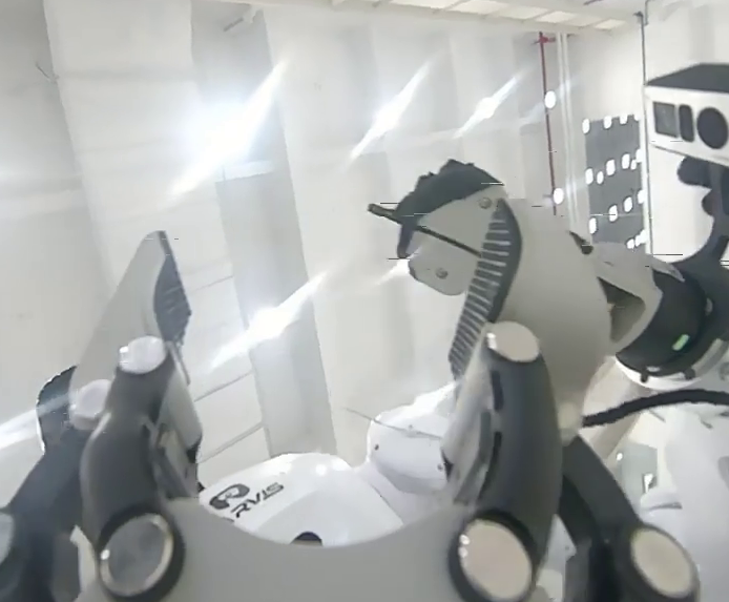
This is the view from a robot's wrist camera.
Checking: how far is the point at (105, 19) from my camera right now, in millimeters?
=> It's about 4318 millimeters away.
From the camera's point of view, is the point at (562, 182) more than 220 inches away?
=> yes
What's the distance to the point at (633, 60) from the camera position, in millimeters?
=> Maybe 7578 millimeters.
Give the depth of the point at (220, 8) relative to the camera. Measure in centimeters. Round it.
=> I'd say 502 centimeters.
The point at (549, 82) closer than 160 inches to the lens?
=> no
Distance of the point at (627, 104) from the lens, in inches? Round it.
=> The point at (627, 104) sits about 307 inches away.
